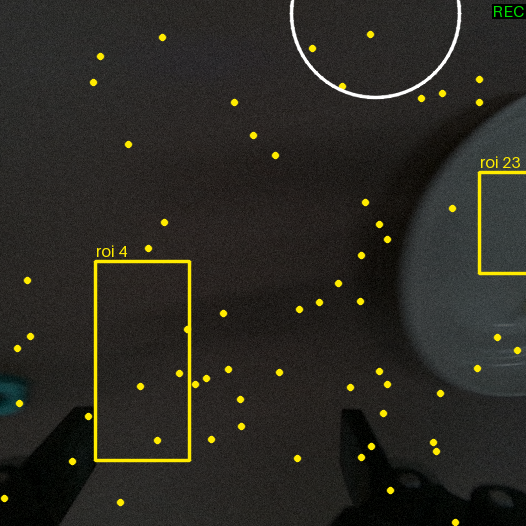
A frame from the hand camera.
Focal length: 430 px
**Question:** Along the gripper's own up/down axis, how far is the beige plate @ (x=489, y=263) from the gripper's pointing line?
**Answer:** 4.8 centimeters up

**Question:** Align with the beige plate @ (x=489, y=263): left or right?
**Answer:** right

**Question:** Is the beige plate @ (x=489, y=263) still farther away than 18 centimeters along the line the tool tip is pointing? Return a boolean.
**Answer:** false

